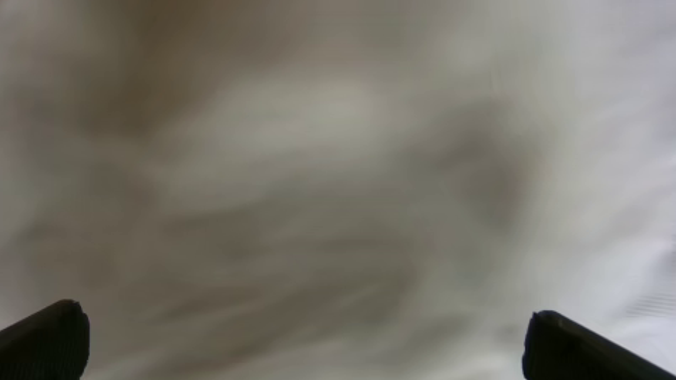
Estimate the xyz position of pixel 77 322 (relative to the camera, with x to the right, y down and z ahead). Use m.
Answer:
(-0.052, 0.027, 0.091)

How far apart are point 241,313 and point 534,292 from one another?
94 mm

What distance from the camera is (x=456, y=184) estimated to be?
0.141m

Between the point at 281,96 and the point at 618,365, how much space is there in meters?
0.096

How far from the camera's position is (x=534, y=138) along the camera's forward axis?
0.139 metres

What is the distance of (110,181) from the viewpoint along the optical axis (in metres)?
0.132

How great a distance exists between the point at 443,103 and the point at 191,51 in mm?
72

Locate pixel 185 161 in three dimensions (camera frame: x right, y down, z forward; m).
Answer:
(-0.045, -0.008, 0.132)

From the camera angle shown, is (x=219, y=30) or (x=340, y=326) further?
(x=340, y=326)

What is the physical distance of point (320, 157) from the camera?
13.5cm

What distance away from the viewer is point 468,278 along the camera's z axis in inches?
5.94

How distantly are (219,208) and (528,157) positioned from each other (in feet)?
0.306

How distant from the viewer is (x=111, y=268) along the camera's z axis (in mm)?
140

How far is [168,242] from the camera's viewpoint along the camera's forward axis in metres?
0.139

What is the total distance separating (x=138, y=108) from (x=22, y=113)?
0.110 feet

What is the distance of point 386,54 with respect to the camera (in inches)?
5.04

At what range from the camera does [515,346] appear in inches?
6.30

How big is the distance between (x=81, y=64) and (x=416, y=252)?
4.42 inches

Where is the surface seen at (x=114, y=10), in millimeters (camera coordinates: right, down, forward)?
(-60, -48, 118)

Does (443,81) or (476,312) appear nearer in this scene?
(443,81)

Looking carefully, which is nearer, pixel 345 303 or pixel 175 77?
pixel 175 77
